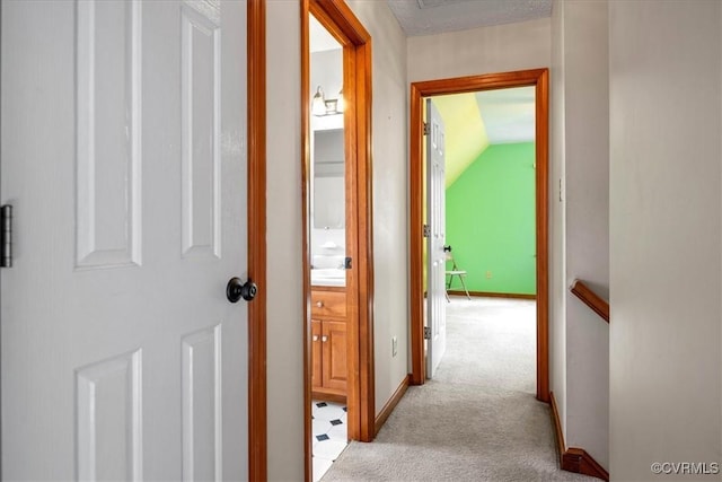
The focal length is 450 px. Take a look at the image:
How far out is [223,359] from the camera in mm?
1178

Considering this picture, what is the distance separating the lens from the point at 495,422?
2.59 meters

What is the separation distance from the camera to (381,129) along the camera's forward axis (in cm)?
265

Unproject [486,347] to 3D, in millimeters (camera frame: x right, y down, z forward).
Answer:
(1222, 1030, 4348)

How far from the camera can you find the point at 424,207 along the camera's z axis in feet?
10.9

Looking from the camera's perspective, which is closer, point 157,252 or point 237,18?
point 157,252

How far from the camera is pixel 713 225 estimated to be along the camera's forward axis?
18.6 inches

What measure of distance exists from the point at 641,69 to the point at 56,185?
959 millimetres

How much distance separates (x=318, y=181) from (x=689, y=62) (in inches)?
117

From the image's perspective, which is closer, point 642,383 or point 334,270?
point 642,383

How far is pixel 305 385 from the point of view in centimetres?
166

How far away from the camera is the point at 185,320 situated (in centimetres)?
104

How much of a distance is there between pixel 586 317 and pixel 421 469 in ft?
3.41

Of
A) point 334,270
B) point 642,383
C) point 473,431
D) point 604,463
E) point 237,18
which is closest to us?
point 642,383

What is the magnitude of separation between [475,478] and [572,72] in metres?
1.90

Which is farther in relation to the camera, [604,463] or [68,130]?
[604,463]

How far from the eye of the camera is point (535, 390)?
311 cm

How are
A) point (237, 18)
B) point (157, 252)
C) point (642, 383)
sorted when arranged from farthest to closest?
1. point (237, 18)
2. point (157, 252)
3. point (642, 383)

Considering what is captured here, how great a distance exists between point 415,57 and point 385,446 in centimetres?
254

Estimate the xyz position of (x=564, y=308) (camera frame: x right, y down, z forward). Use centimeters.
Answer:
(97, 32, 214)

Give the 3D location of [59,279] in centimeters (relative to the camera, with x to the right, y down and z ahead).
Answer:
(-50, 6, 75)

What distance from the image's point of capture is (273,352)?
1.45m

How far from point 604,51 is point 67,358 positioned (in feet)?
7.48
